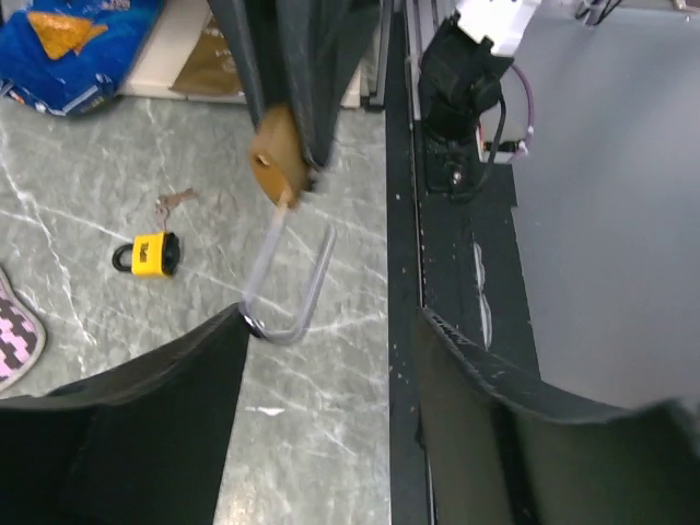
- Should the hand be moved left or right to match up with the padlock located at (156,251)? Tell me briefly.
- Confirmed: left.
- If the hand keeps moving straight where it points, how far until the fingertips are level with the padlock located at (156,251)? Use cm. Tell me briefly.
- 21.3 centimetres along the approach axis.
